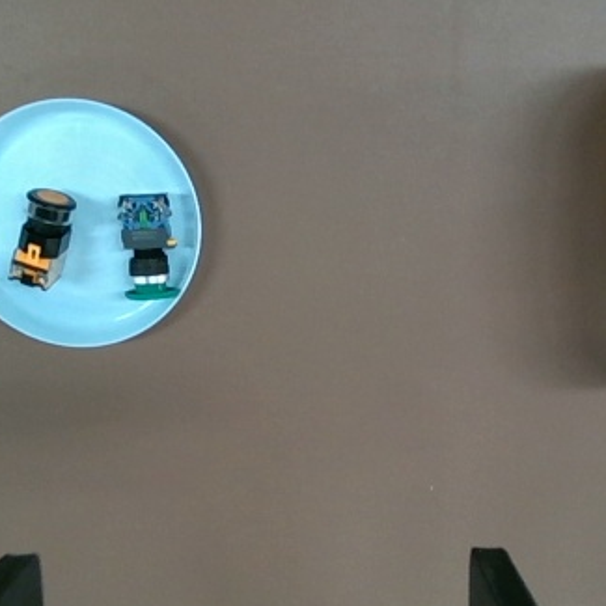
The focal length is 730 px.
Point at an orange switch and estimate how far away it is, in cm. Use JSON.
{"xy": [43, 234], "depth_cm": 51.4}
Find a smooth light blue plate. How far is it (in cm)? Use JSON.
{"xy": [0, 172], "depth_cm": 53.8}
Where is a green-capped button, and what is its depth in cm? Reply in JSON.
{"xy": [146, 241], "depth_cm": 52.5}
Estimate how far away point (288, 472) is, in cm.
60.3
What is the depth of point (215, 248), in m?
0.559
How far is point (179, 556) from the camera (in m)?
0.616
